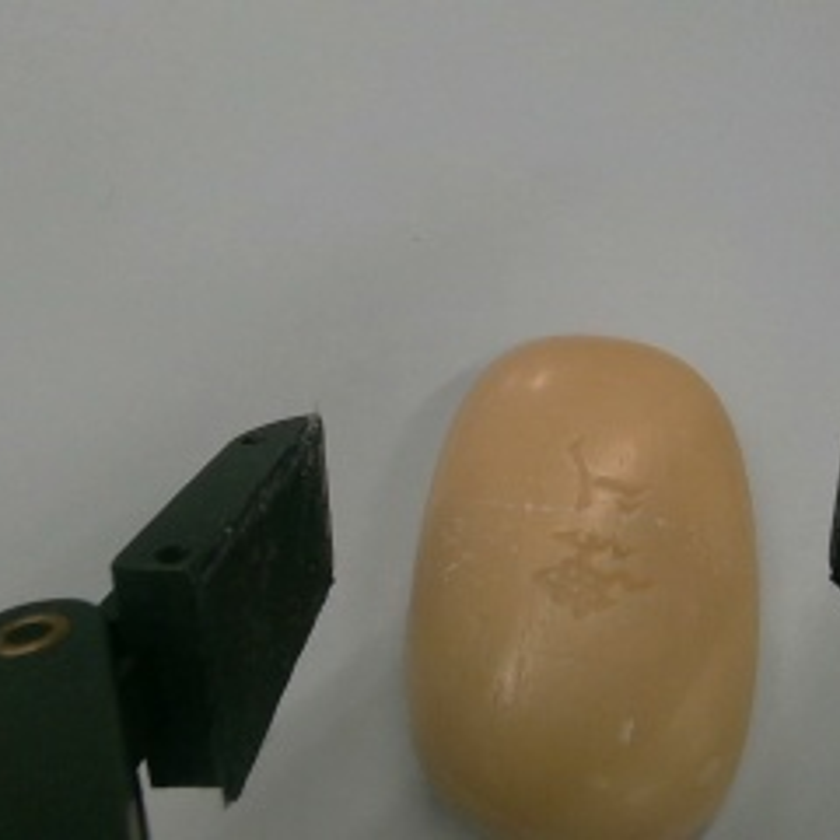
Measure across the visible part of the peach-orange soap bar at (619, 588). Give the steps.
True span ≈ 5.6 cm
Opposite edges: (414, 588), (754, 588)
Apparent span = 754 - 414 = 340 px
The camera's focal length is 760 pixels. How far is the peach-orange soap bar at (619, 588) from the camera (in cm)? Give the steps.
Depth = focal length × true span / apparent span = 760 × 5.6 / 340 = 12.5 cm
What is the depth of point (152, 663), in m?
0.068
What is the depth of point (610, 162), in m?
0.205
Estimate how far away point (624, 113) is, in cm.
21.6
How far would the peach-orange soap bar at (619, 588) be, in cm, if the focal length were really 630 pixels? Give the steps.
Depth = focal length × true span / apparent span = 630 × 5.6 / 340 = 10.4 cm
